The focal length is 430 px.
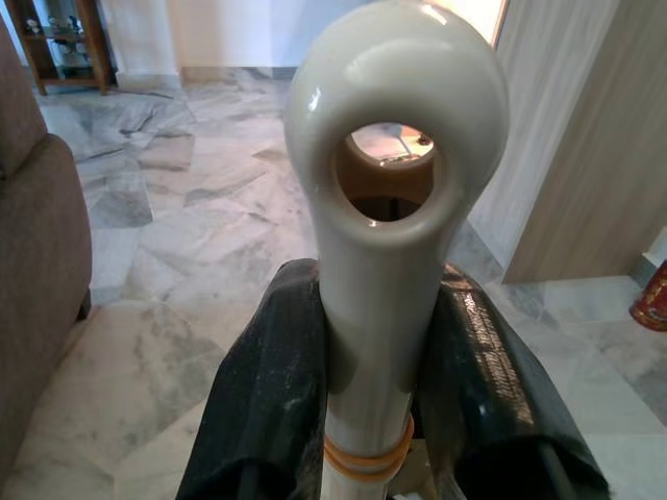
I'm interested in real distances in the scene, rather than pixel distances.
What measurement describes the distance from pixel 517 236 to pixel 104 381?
1051 millimetres

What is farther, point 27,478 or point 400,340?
point 27,478

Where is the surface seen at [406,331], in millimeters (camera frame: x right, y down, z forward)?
(12, 14, 71)

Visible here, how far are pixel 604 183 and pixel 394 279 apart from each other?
119.1 centimetres

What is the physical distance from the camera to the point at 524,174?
1088 mm

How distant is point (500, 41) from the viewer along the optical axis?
3.795ft

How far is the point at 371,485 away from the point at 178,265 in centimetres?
119.5

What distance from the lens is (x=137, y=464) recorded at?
79.8 centimetres

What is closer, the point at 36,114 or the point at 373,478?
the point at 373,478

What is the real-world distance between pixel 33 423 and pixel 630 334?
4.557ft

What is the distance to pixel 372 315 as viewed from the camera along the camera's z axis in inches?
2.66

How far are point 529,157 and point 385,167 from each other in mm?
1122

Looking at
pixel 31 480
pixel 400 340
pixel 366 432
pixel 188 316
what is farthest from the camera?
pixel 188 316

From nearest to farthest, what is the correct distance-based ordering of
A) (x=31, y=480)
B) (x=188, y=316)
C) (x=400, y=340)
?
(x=400, y=340) < (x=31, y=480) < (x=188, y=316)

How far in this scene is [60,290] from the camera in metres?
0.832

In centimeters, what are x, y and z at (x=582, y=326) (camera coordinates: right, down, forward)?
(64.2, 20.6, 111.6)

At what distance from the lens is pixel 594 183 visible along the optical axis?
3.413 ft

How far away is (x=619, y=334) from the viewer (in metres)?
1.100

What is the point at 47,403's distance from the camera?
0.863 meters

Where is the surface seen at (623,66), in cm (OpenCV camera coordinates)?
(57.5, -36.7, 85.5)

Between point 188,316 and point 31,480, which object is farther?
point 188,316

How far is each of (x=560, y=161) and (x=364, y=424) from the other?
1050 mm

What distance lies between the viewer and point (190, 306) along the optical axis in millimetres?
1084
